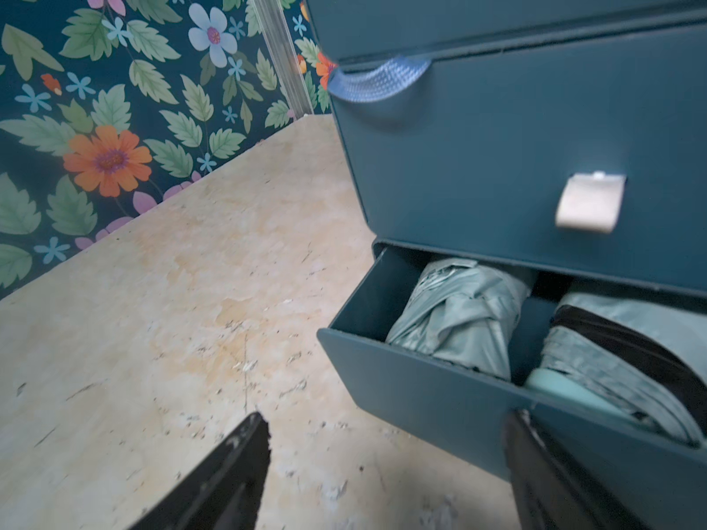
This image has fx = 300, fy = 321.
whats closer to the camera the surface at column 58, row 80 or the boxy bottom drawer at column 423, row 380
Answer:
boxy bottom drawer at column 423, row 380
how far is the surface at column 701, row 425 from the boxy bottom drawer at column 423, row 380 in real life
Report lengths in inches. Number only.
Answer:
3.4
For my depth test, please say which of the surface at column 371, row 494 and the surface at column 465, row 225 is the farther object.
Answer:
surface at column 371, row 494
